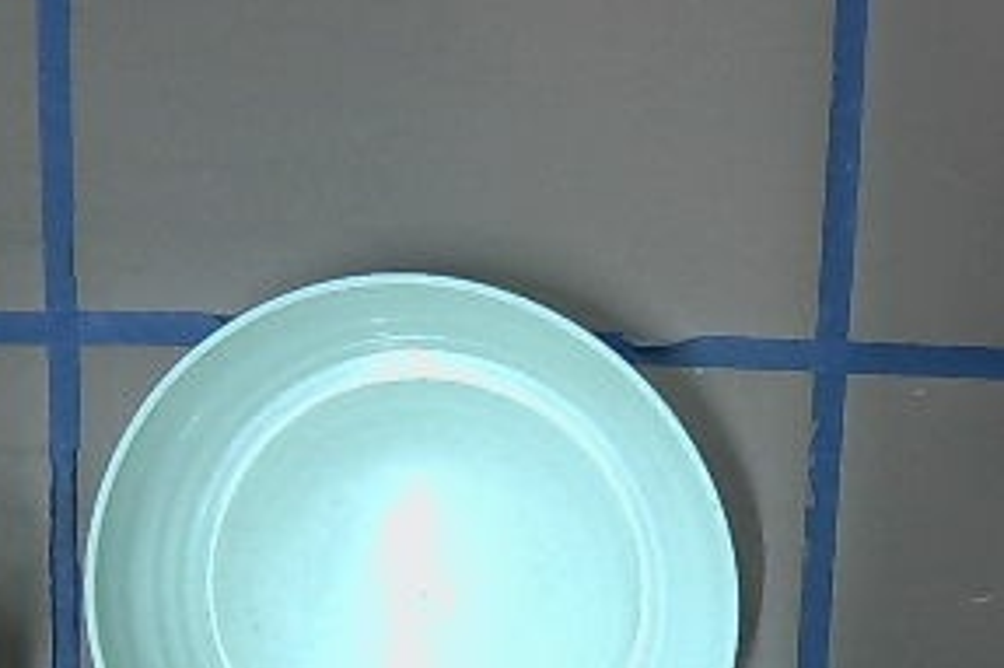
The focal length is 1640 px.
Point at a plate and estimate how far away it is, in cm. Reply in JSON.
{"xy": [418, 585], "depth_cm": 51.2}
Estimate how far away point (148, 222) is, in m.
0.502
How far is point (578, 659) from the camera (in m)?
0.514
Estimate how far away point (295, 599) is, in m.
0.514
